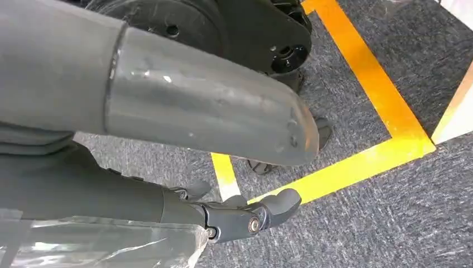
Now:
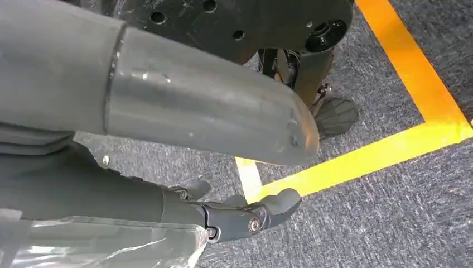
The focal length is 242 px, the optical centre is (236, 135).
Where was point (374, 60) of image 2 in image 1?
[345, 80]
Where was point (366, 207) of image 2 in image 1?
[342, 221]
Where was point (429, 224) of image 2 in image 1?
[400, 235]
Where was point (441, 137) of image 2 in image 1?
[406, 151]
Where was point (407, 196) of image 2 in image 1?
[379, 208]
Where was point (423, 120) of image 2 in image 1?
[390, 136]
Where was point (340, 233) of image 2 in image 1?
[318, 247]
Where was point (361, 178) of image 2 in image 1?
[336, 192]
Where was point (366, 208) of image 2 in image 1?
[342, 222]
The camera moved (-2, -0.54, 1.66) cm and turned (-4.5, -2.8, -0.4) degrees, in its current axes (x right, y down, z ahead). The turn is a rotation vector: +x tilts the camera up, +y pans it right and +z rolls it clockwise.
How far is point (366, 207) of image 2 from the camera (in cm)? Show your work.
Match in image 1: (342, 221)
Lens distortion: small
Without the rotation = (342, 221) rotated by (4.5, 2.8, 0.4) degrees = (353, 203)
Parallax in x = 353 - 366 = -13 px
Pixels from centre = 353 - 236 = 117 px
Depth = (focal length * move right - pixels from centre * move ahead) / parallax = (242 * (-2) - 117 * 1.66) / (-13) = (-484 - 194.22) / (-13) = -678.22 / (-13) = 52.2 cm
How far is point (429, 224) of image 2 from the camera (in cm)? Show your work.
Match in image 1: (400, 235)
Lens distortion: small
Without the rotation = (400, 235) rotated by (4.5, 2.8, 0.4) degrees = (412, 218)
Parallax in x = 412 - 429 = -17 px
Pixels from centre = 412 - 236 = 176 px
Depth = (focal length * move right - pixels from centre * move ahead) / parallax = (242 * (-2) - 176 * 1.66) / (-17) = (-484 - 292.16) / (-17) = -776.16 / (-17) = 45.7 cm
